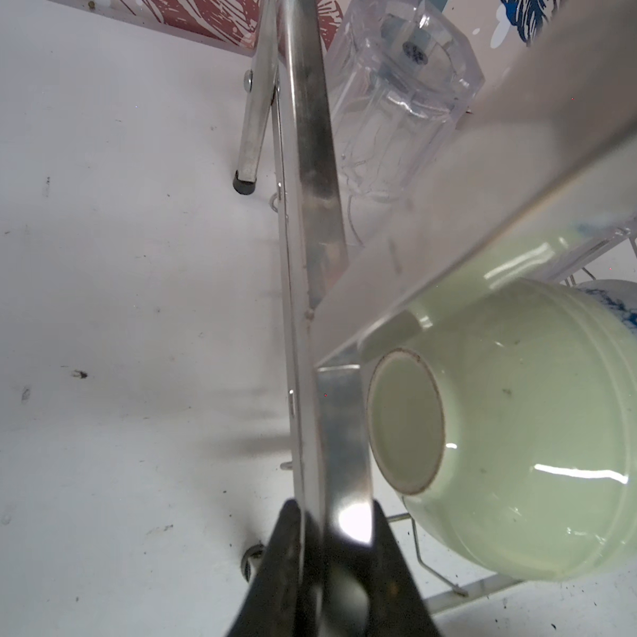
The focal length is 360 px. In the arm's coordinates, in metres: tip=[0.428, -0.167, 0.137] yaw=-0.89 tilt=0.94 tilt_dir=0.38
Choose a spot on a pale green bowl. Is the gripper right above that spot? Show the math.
Pale green bowl: at (524, 443)
Where the gripper would land: (243, 498)
Error right in the picture ≈ 0.059 m
Error up in the picture ≈ 0.018 m
Picture right, in the arm's axes = (cos(yaw), sin(yaw)) = (cos(-0.89), sin(-0.89)) = (0.629, -0.777)
Picture up, in the arm's axes = (-sin(yaw), cos(yaw)) = (0.777, 0.629)
Move = error right × picture right + error up × picture up = 0.059 × (0.629, -0.777) + 0.018 × (0.777, 0.629) = (0.051, -0.035) m
Goal = tip + move = (0.428, -0.167) + (0.051, -0.035) = (0.479, -0.202) m
Length of the move = √(0.051² + (-0.035)²) = 0.062 m
Lined up (within 0.02 m)? 0.062 ≥ 0.02, so no
